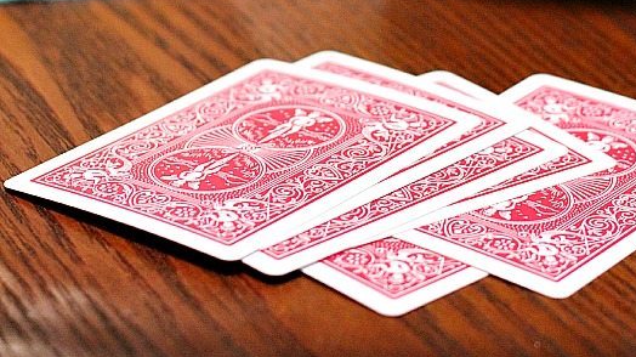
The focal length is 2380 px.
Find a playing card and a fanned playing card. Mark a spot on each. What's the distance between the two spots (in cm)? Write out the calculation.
Playing card: at (404, 203), depth ≈ 52.0 cm
Fanned playing card: at (246, 158), depth ≈ 53.6 cm
Gap across the image ≈ 3.6 cm
Depth gap = 53.6 - 52.0 = 1.6 cm
Straight-line distance = sqrt(gap across the image^2 + depth gap^2) = sqrt(3.6^2 + 1.6^2) = 3.9 cm
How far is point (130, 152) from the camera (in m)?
0.538
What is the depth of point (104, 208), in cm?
51.6
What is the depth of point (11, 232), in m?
0.514
